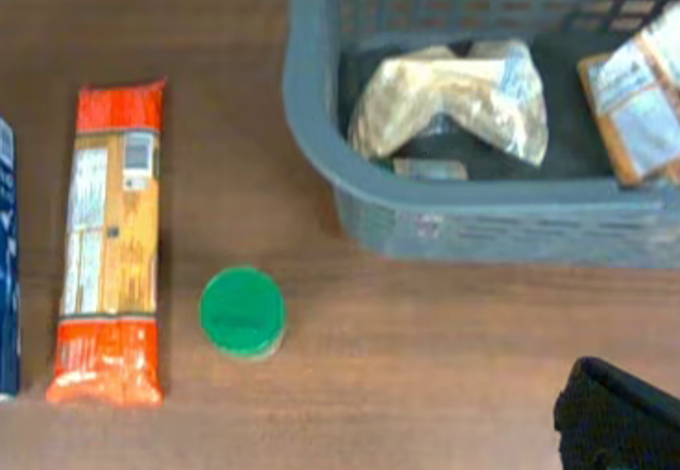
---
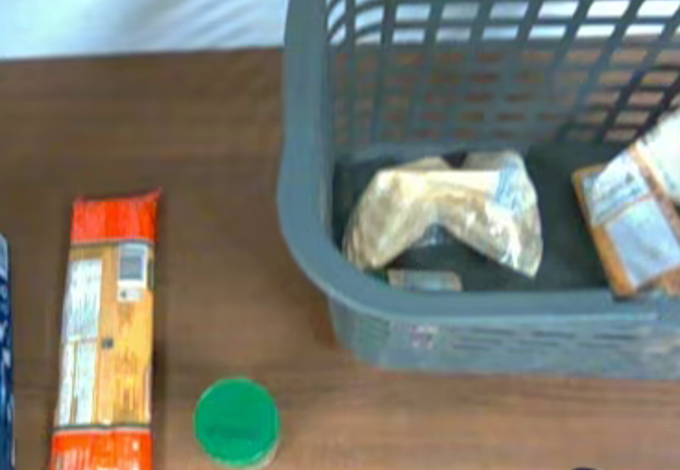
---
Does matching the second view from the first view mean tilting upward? Yes.
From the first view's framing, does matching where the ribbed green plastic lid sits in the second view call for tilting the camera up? Yes.
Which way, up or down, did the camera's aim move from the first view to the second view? Up.
